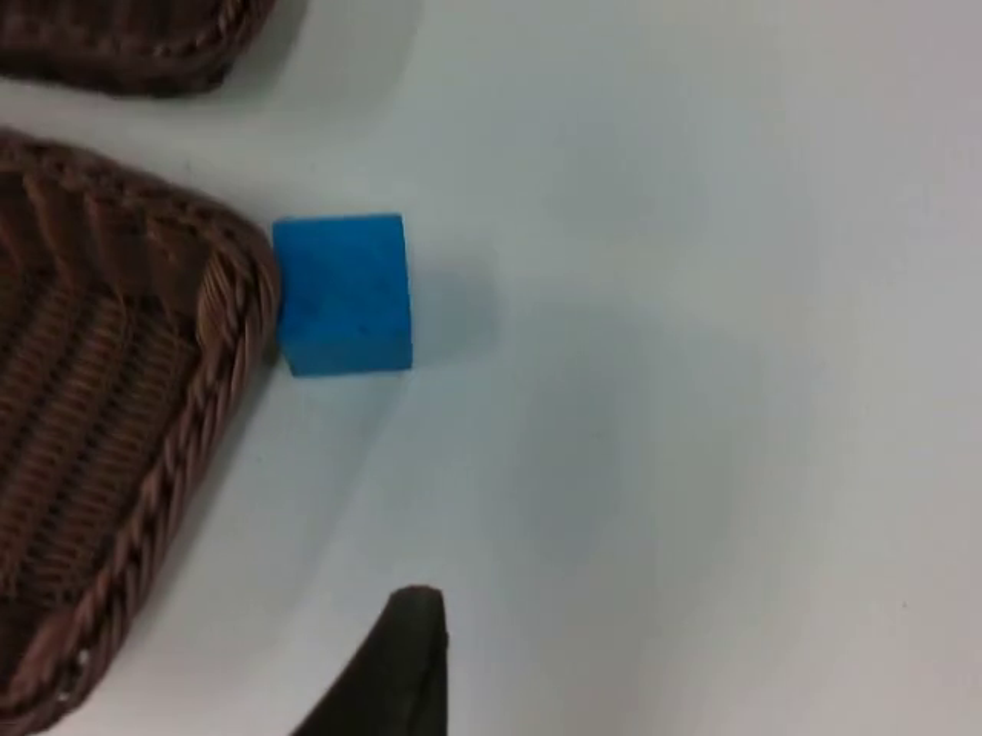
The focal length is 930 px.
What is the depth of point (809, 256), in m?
0.421
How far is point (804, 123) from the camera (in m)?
0.443
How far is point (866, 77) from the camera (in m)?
0.454
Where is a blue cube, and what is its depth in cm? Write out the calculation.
Position in the image: (346, 296)
Edges: (338, 216), (347, 372)
Apparent span = √((347 − 338)² + (372 − 216)²) = 156 px
Physical span ≈ 6.3 cm
Depth = focal length × physical span ÷ apparent span = 930 × 6.3 ÷ 156 = 37.6 cm
